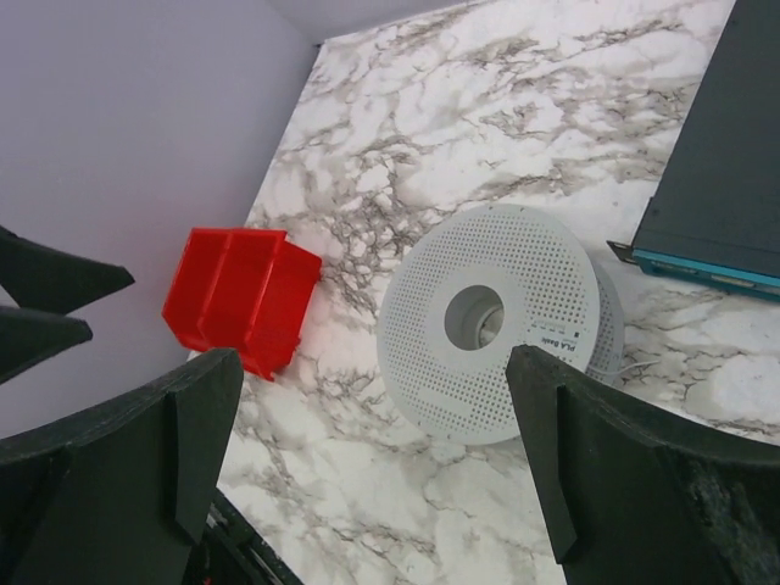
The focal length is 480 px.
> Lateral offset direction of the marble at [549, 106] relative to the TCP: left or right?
Right.
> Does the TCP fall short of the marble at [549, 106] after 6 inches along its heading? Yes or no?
Yes.
